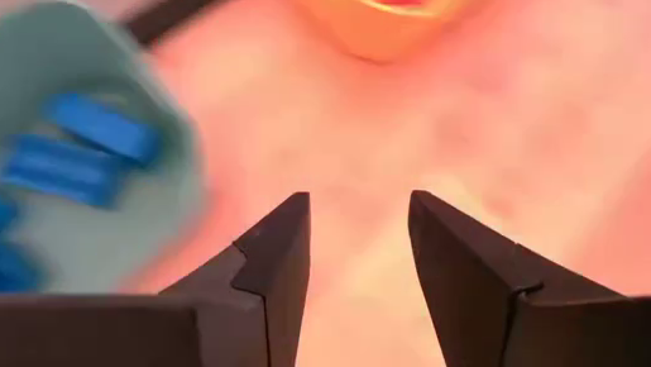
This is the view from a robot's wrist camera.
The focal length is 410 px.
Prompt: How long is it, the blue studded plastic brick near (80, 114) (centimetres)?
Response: Best guess, 7.3 cm.

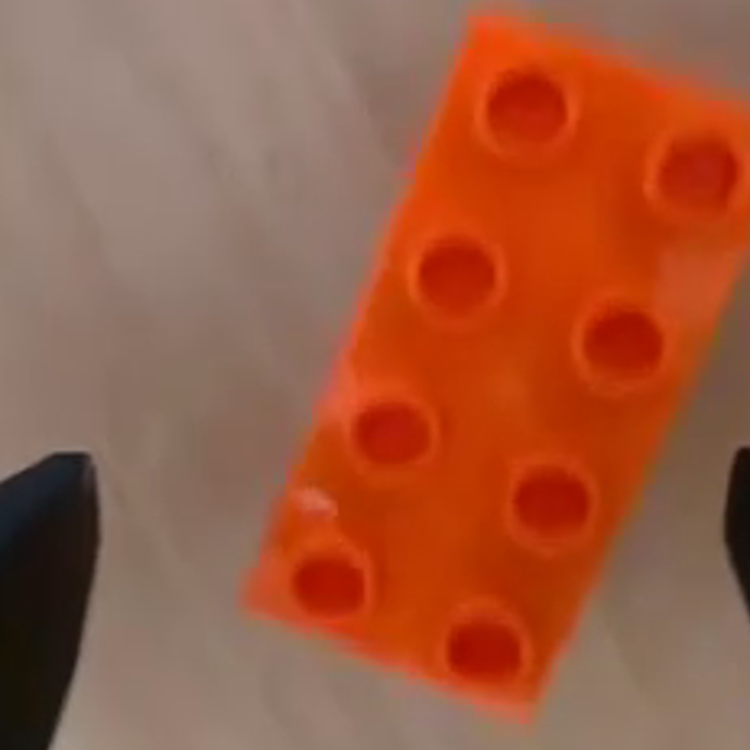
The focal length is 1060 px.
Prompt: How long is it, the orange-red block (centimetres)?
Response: Best guess, 6.0 cm.

